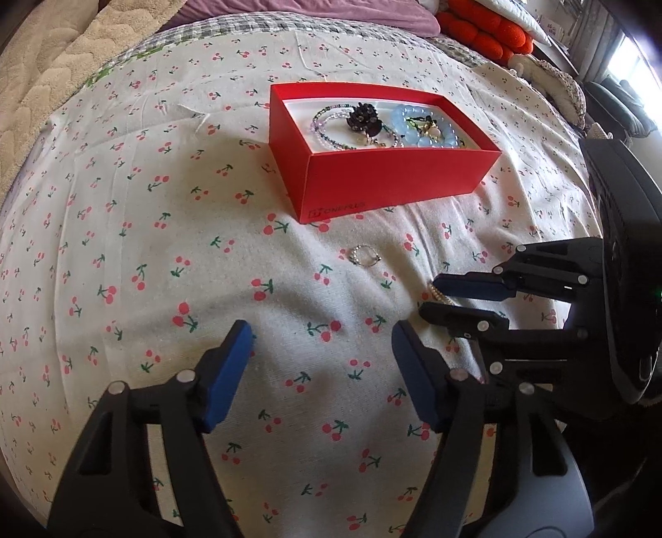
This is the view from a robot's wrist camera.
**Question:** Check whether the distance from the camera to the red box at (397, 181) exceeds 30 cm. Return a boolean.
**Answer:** False

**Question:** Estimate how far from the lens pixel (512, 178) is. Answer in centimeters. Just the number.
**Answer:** 21.9

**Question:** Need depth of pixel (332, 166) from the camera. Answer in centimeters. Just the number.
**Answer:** 12.7

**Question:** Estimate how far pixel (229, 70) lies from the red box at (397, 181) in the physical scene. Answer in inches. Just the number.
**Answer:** 10.9

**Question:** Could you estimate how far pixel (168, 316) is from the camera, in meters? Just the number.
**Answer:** 0.122

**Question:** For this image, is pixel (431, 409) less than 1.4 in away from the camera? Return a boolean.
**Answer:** False

